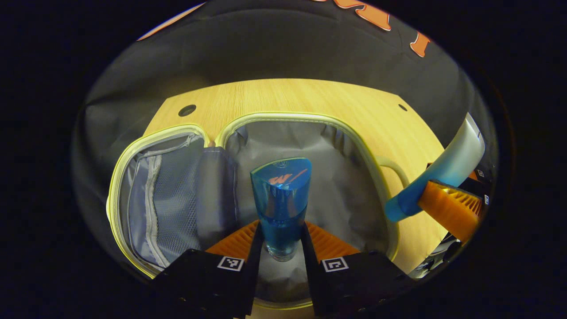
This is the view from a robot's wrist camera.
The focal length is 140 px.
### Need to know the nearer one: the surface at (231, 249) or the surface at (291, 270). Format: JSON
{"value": "surface at (231, 249)"}

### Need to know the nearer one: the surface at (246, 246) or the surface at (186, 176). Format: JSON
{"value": "surface at (246, 246)"}

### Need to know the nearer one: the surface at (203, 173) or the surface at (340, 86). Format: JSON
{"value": "surface at (203, 173)"}

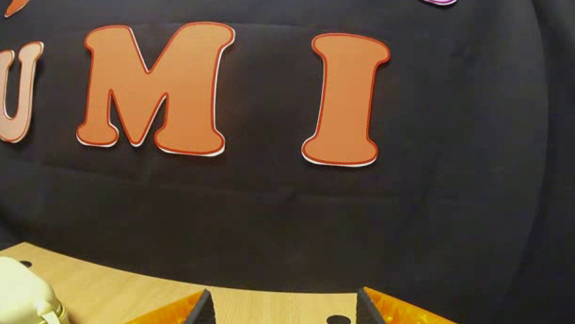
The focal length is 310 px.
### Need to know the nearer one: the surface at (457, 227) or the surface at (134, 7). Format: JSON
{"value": "surface at (134, 7)"}

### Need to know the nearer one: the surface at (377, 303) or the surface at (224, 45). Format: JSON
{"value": "surface at (377, 303)"}

